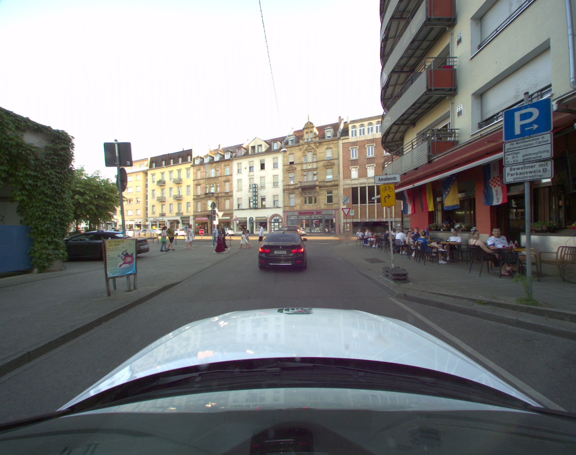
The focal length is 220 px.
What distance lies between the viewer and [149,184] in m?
56.2

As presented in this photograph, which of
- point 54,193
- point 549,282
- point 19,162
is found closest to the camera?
point 549,282

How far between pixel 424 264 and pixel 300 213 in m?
32.4

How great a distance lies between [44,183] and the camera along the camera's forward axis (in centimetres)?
727

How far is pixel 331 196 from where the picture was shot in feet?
149

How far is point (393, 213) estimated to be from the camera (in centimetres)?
3407

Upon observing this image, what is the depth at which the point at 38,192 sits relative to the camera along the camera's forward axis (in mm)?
7190

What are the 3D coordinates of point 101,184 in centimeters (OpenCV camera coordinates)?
(-1888, -412, 2129)

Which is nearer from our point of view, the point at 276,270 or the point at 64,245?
the point at 276,270

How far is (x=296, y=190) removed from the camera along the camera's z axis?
4044 cm

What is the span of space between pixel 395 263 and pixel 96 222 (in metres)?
27.7

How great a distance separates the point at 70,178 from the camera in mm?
8052

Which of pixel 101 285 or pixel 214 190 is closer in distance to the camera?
pixel 101 285

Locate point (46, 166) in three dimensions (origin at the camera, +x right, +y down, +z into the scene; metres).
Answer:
(-8.54, -2.04, 7.48)

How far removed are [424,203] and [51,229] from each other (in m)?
15.4

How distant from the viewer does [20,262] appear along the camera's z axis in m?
6.82

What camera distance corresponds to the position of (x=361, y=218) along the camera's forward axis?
3619 cm

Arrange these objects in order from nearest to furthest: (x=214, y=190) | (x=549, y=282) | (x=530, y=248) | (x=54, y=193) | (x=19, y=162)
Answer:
(x=549, y=282)
(x=530, y=248)
(x=19, y=162)
(x=54, y=193)
(x=214, y=190)

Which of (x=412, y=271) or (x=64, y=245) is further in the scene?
(x=64, y=245)

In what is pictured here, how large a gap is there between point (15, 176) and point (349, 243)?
60.2ft

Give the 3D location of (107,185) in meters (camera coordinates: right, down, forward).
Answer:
(-17.79, -3.88, 20.80)

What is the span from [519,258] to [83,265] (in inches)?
610

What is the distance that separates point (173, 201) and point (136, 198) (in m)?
14.7
